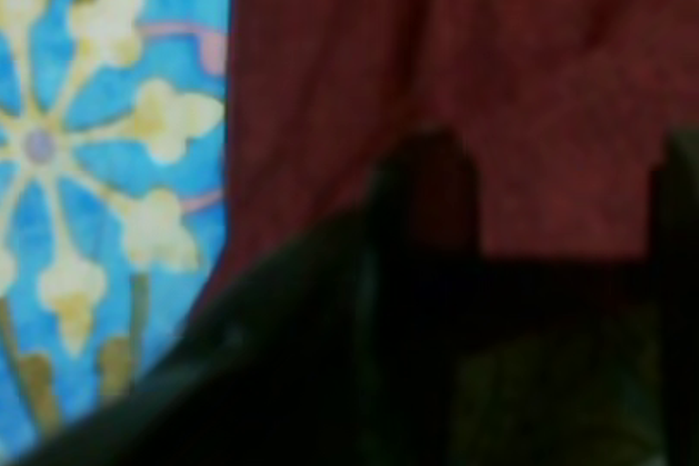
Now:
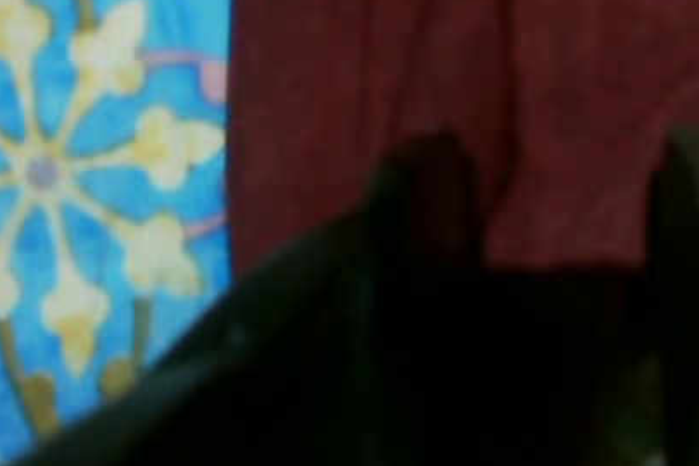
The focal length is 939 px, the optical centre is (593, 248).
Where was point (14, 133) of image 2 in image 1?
[10, 106]
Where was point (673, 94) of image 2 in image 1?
[681, 63]
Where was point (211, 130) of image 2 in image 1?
[210, 102]
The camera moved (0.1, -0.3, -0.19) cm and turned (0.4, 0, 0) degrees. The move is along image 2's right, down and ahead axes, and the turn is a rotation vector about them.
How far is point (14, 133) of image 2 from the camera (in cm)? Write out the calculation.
In image 1: (10, 106)
Lens distortion: small
Without the rotation = (10, 106) rotated by (-0.4, 0, 0) degrees = (11, 113)
Disparity in y = 113 - 133 = -20 px
Pixels from centre = 113 - 248 = -135 px
Depth = (focal length * move down - pixels from centre * move ahead) / disparity = (939 * (-0.3) - (-135) * (-0.19)) / (-20) = (-281.7 - 25.65) / (-20) = -307.35 / (-20) = 15.4 cm
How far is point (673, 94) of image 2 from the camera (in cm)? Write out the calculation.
In image 1: (681, 63)
Lens distortion: small
Without the rotation = (681, 63) rotated by (-0.4, 0, 0) degrees = (681, 70)
Disparity in y = 70 - 94 = -24 px
Pixels from centre = 70 - 248 = -178 px
Depth = (focal length * move down - pixels from centre * move ahead) / disparity = (939 * (-0.3) - (-178) * (-0.19)) / (-24) = (-281.7 - 33.82) / (-24) = -315.52 / (-24) = 13.1 cm
